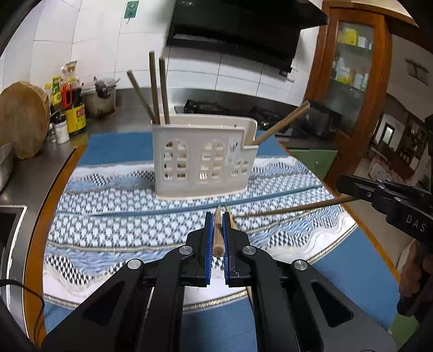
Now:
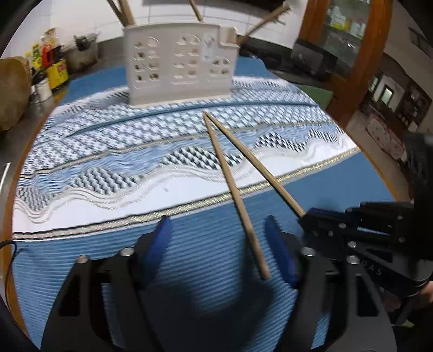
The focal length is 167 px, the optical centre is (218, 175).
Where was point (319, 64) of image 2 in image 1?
[324, 124]
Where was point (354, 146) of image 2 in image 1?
[352, 223]
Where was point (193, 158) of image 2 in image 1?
[217, 262]
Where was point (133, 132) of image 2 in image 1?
[163, 228]
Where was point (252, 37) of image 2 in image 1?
[261, 98]
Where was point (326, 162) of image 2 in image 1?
[324, 250]
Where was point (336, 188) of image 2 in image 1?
[329, 273]
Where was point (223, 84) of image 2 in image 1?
[241, 180]
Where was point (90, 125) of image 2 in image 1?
[119, 212]
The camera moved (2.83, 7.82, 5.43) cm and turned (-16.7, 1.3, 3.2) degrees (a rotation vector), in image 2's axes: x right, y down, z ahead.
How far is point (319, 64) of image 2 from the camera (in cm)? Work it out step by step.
In image 1: (324, 124)
Lens distortion: too large to triangulate
Depth ≈ 73.0 cm
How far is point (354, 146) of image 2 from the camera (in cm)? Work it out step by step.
In image 1: (352, 223)
Lens distortion: too large to triangulate
Depth ≈ 29.3 cm
